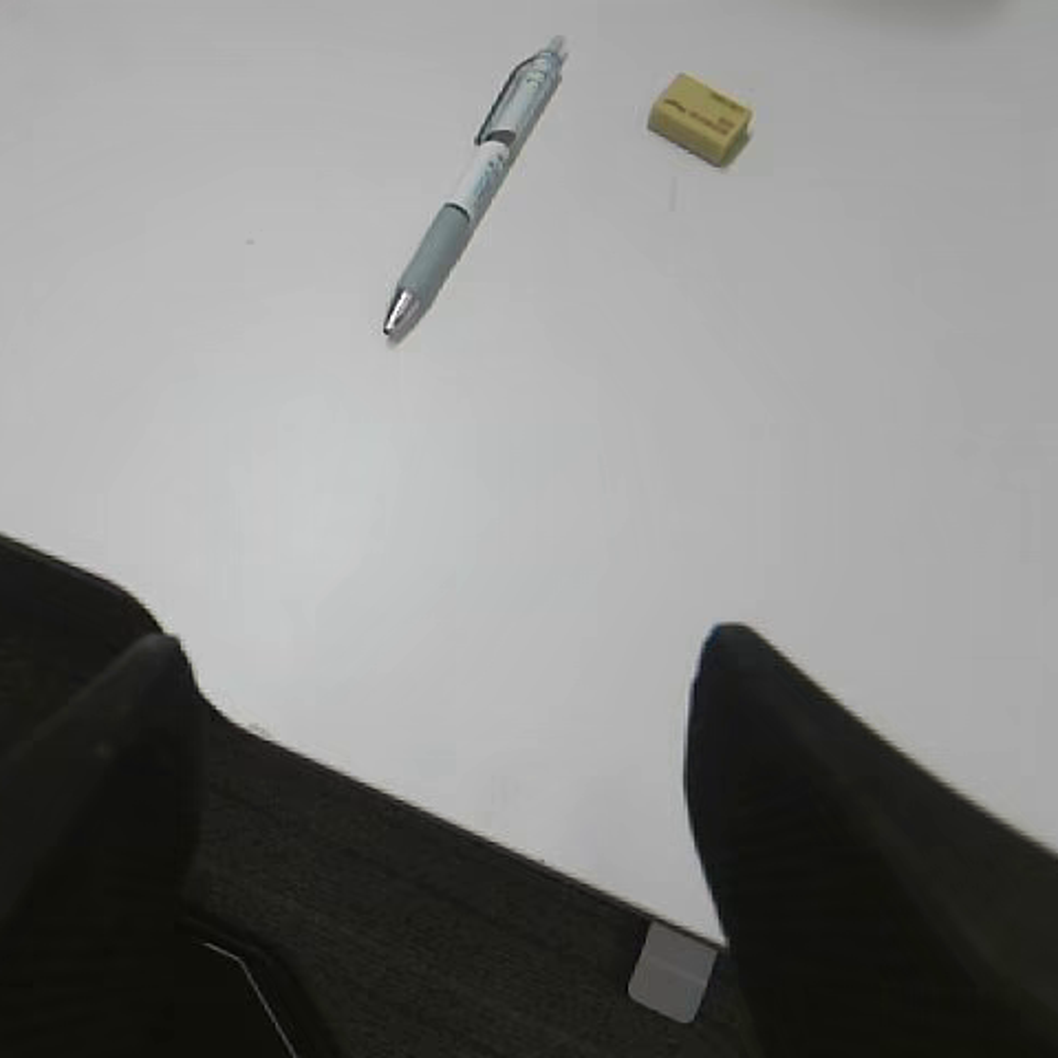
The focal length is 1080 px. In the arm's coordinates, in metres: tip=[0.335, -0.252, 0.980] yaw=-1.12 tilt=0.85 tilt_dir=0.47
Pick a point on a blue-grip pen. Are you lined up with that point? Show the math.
Blue-grip pen: at (472, 197)
Spot straight below the gripper: (457, 939)
Gap right in the picture ≈ 0.009 m
Gap up in the picture ≈ 0.225 m
Picture right, in the arm's axes = (cos(yaw), sin(yaw)) = (cos(-1.12), sin(-1.12)) = (0.436, -0.900)
Picture up, in the arm's axes = (-sin(yaw), cos(yaw)) = (0.900, 0.436)
Move = gap right × picture right + gap up × picture up = 0.009 × (0.436, -0.900) + 0.225 × (0.900, 0.436) = (0.206, 0.090) m
Target = tip + move = (0.335, -0.252) + (0.206, 0.090) = (0.541, -0.162) m
Length of the move = √(0.206² + 0.090²) = 0.225 m
Lined up (within 0.02 m)? 0.225 ≥ 0.02, so no
